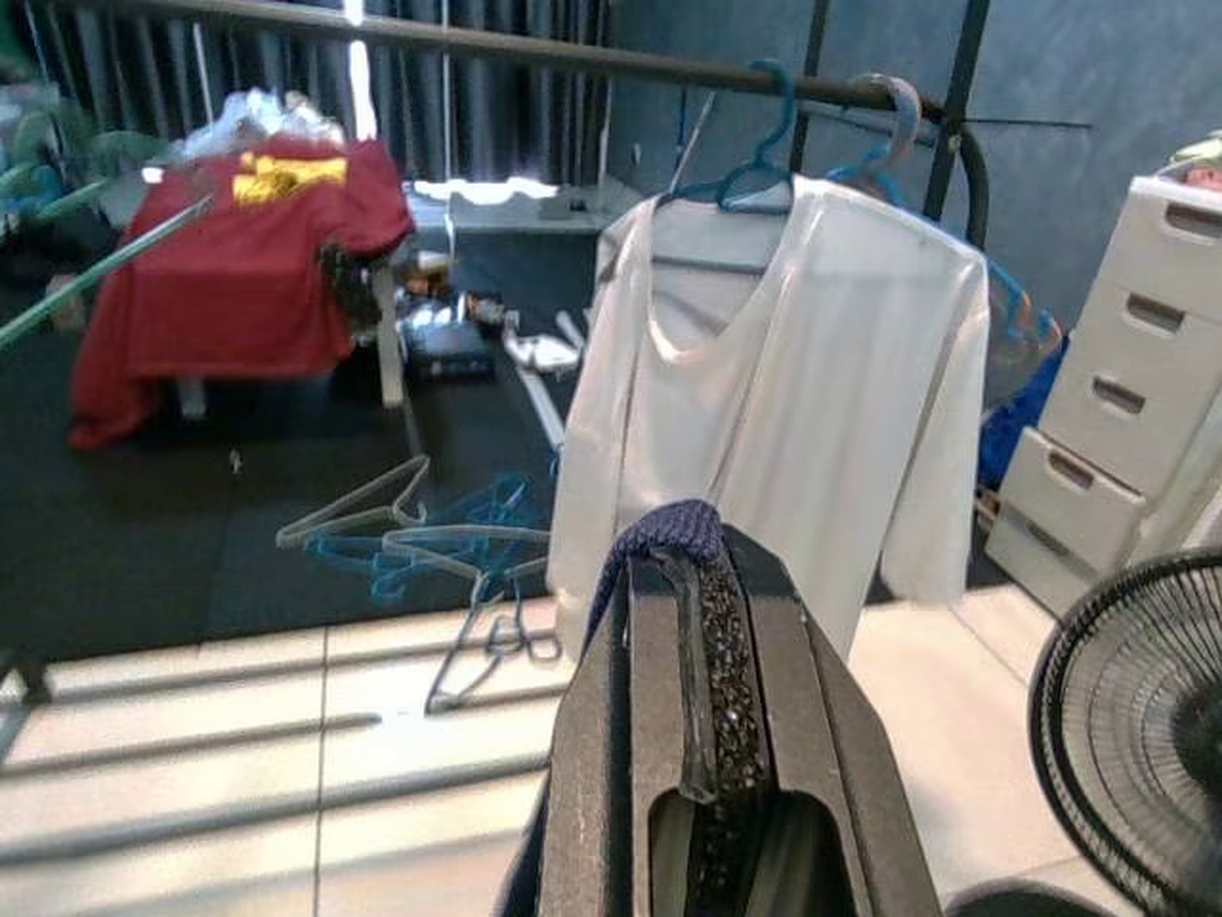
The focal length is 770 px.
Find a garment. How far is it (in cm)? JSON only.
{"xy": [804, 400], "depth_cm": 55.6}
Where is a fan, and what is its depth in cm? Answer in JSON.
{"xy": [1127, 696], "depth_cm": 61.4}
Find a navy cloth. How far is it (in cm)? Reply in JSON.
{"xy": [684, 526], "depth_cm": 9.3}
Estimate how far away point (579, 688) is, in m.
0.08
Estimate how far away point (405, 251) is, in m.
1.58
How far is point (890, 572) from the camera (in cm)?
58.8
